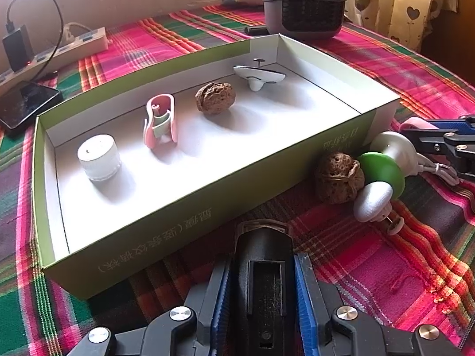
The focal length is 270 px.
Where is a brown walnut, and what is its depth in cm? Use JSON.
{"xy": [340, 177], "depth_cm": 13.4}
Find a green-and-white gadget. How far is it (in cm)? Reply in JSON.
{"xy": [382, 175], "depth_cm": 14.3}
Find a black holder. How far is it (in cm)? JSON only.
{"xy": [264, 290], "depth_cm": 10.1}
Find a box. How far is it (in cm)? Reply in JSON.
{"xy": [191, 219], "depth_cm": 11.9}
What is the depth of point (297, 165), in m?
0.146
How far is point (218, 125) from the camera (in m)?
0.197
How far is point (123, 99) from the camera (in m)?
0.196
